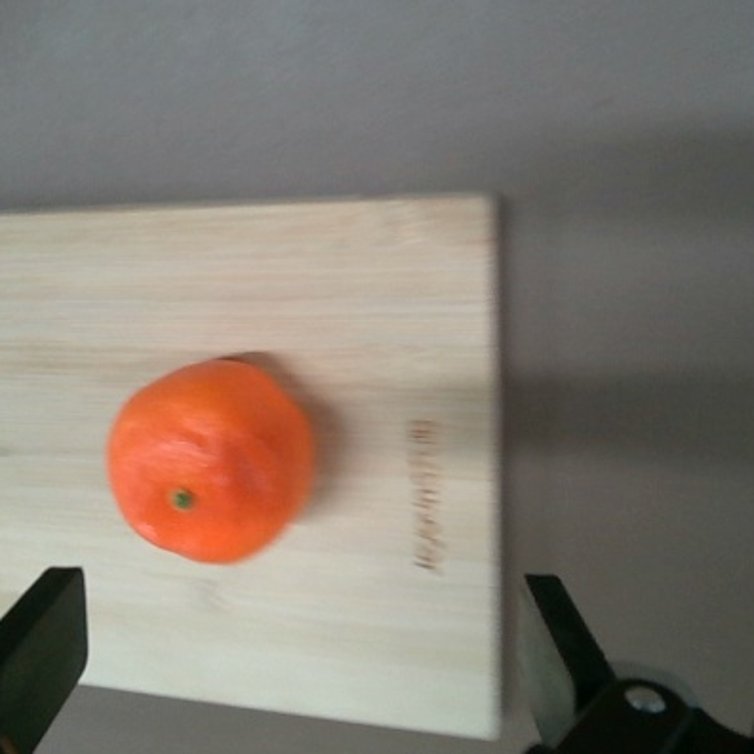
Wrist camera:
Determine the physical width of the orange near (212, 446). About 7.2 centimeters, judging by the image.
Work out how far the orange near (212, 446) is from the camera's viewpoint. Roughly 24.9 centimeters.
